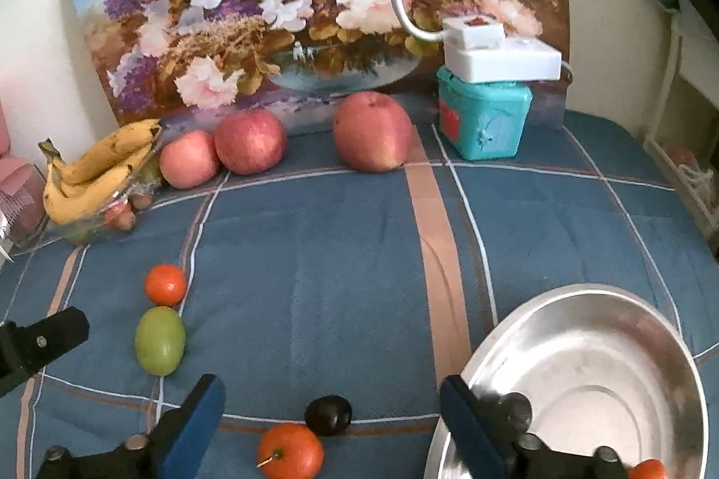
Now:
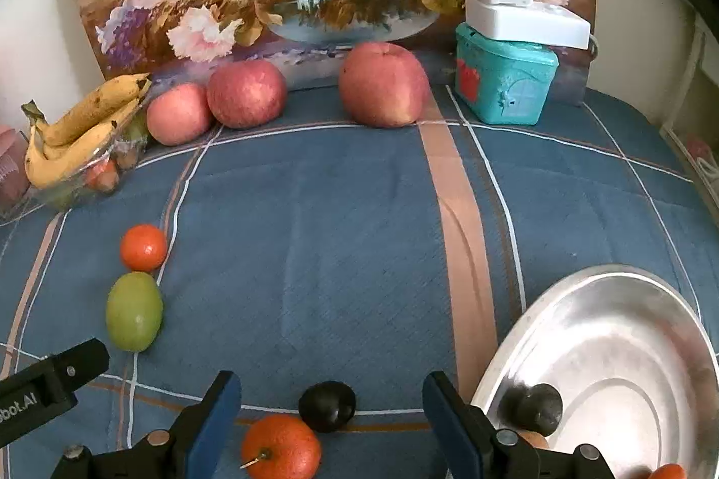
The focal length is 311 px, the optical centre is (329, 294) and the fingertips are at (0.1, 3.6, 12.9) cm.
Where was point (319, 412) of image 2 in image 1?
[321, 418]
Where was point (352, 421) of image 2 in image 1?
[349, 427]
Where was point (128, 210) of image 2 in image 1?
[146, 248]
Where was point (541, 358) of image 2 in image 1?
[512, 369]
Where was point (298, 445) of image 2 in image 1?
[304, 449]
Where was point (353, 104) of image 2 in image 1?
[346, 152]
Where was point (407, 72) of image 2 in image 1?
[392, 121]
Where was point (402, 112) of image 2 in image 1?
[390, 158]
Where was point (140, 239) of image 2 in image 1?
[163, 278]
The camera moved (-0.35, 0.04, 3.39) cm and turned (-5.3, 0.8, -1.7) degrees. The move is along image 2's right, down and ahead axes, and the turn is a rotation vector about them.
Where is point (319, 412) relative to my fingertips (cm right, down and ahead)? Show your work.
In image 1: (321, 418)
Lens distortion: too large to triangulate
Depth ≈ 13.1 cm
Right of the camera ≈ -0.4 cm
Down from the camera ≈ 5.2 cm
Offset = (right, down, depth) - fingertips = (-0.4, 5.2, 13.1) - (0.1, 3.6, 12.9) = (-0.5, 1.6, 0.2) cm
If I closed now, would that point be between the fingertips? maybe
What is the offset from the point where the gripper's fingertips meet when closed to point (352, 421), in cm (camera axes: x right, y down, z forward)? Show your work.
In image 1: (349, 427)
Lens distortion: too large to triangulate
Depth ≈ 14.4 cm
Right of the camera ≈ 1.1 cm
Down from the camera ≈ 6.2 cm
Offset = (right, down, depth) - fingertips = (1.1, 6.2, 14.4) - (0.1, 3.6, 12.9) = (1.0, 2.6, 1.5) cm
If I closed now, would that point be between the fingertips? no
